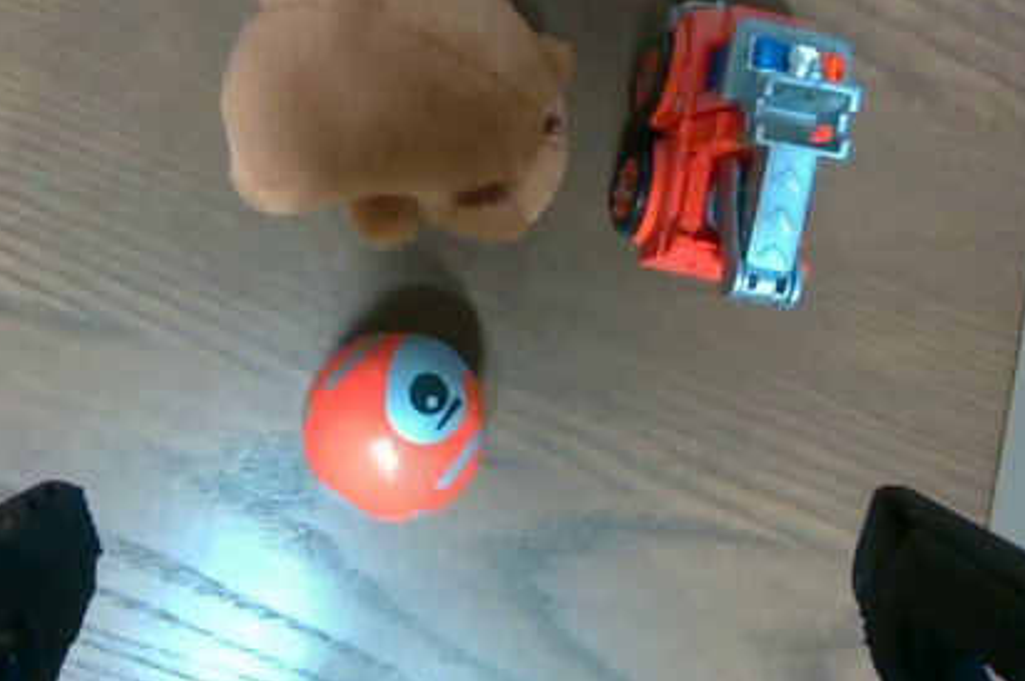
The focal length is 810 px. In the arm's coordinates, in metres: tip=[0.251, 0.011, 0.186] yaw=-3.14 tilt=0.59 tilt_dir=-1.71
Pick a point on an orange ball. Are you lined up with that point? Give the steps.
Orange ball: at (396, 423)
Spot straight below the gripper: (413, 419)
Error right in the image ≈ -0.005 m
Error up in the image ≈ -0.002 m
Image right, in the arm's axes = (cos(yaw), sin(yaw)) = (cos(-3.14), sin(-3.14)) = (-1.000, -0.002)
Image up, in the arm's axes = (-sin(yaw), cos(yaw)) = (0.002, -1.000)
Move = error right * image right + error up * image up = -0.005 * (-1.000, -0.002) + (-0.002) * (0.002, -1.000) = (0.005, 0.002) m
Goal = tip + move = (0.251, 0.011) + (0.005, 0.002) = (0.256, 0.013) m
Distance to move = sqrt(0.005^2 + 0.002^2) = 0.005 m
Lined up (within 0.02 m)? 0.005 < 0.02, so yes
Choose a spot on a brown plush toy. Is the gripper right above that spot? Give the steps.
Brown plush toy: at (396, 118)
Spot straight below the gripper: (413, 419)
Error right in the image ≈ -0.007 m
Error up in the image ≈ 0.081 m
Image right, in the arm's axes = (cos(yaw), sin(yaw)) = (cos(-3.14), sin(-3.14)) = (-1.000, -0.002)
Image up, in the arm's axes = (-sin(yaw), cos(yaw)) = (0.002, -1.000)
Move = error right * image right + error up * image up = -0.007 * (-1.000, -0.002) + 0.081 * (0.002, -1.000) = (0.007, -0.081) m
Goal = tip + move = (0.251, 0.011) + (0.007, -0.081) = (0.258, -0.070) m
Distance to move = sqrt(0.007^2 + (-0.081)^2) = 0.081 m
Lined up (within 0.02 m)? 0.081 >= 0.02, so no
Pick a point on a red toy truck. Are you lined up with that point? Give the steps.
Red toy truck: at (732, 150)
Spot straight below the gripper: (413, 419)
Error right in the image ≈ 0.093 m
Error up in the image ≈ 0.080 m
Image right, in the arm's axes = (cos(yaw), sin(yaw)) = (cos(-3.14), sin(-3.14)) = (-1.000, -0.002)
Image up, in the arm's axes = (-sin(yaw), cos(yaw)) = (0.002, -1.000)
Move = error right * image right + error up * image up = 0.093 * (-1.000, -0.002) + 0.080 * (0.002, -1.000) = (-0.093, -0.080) m
Goal = tip + move = (0.251, 0.011) + (-0.093, -0.080) = (0.158, -0.069) m
Distance to move = sqrt((-0.093)^2 + (-0.080)^2) = 0.123 m
Lined up (within 0.02 m)? 0.123 >= 0.02, so no
